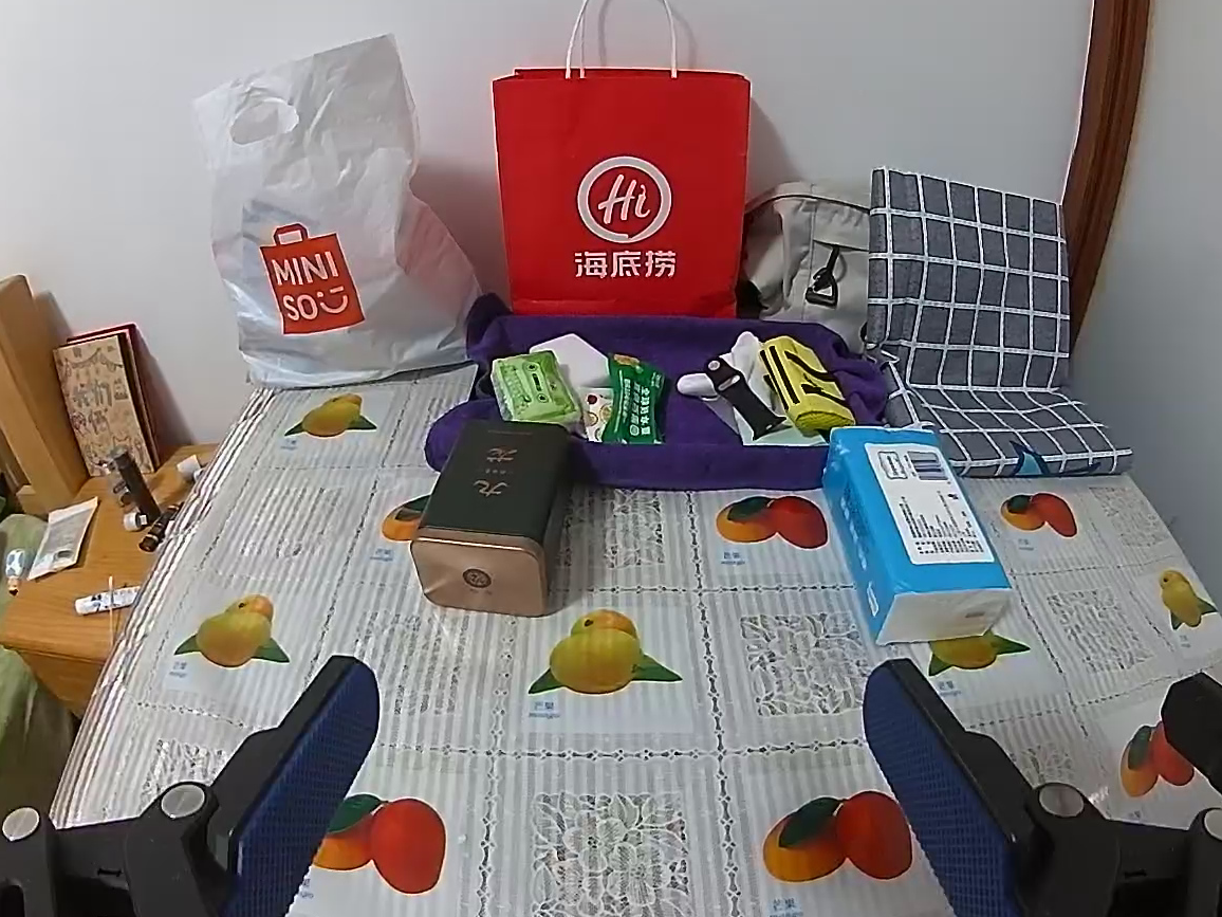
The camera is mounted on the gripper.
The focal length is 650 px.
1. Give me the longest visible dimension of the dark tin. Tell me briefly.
Physically, the dark tin is about 13.1 centimeters in length.
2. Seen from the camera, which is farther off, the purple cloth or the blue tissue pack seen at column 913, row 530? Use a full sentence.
When the purple cloth and the blue tissue pack seen at column 913, row 530 are compared by camera distance, the farther is the purple cloth.
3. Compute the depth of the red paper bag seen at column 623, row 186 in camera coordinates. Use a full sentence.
Along the camera's viewing axis, the red paper bag seen at column 623, row 186 is 54.7 centimeters out.
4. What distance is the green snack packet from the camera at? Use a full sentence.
In camera coordinates, the green snack packet has a depth of 54.5 centimeters.
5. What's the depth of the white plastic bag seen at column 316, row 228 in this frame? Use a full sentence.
From the viewpoint of this photo, the white plastic bag seen at column 316, row 228 is 46.3 centimeters away.
